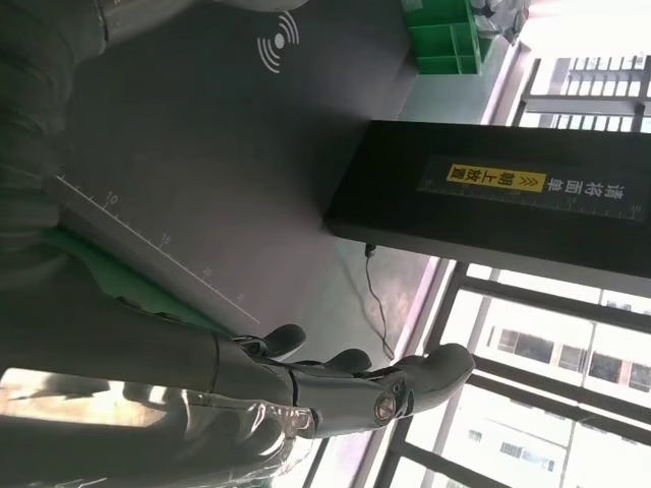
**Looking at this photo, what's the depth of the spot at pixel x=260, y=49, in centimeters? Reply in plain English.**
The spot at pixel x=260, y=49 has a depth from the camera of 34.2 centimeters.

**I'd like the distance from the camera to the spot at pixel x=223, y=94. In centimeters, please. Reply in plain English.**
The spot at pixel x=223, y=94 lies at roughly 32.1 centimeters from the camera.

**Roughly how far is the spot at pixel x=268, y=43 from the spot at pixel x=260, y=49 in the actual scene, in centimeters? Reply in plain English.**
Between the spot at pixel x=268, y=43 and the spot at pixel x=260, y=49, the distance is 0.9 centimeters.

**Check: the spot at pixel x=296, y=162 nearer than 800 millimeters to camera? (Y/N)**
Y

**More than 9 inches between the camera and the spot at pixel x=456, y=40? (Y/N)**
Y

